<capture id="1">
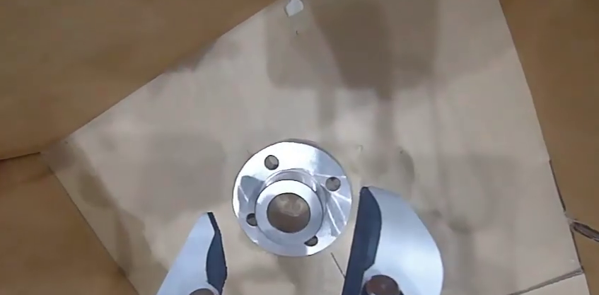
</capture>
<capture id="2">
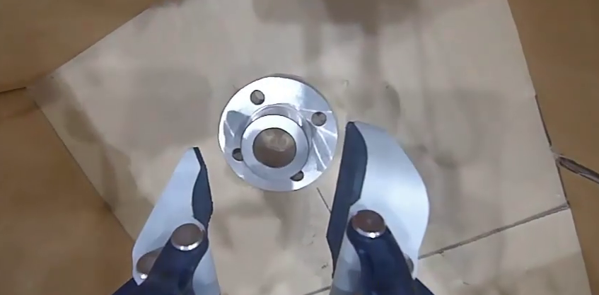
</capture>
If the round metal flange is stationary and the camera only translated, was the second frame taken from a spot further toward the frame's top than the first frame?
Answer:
No
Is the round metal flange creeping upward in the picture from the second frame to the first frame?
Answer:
No
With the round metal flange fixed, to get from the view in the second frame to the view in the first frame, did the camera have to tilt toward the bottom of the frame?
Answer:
No
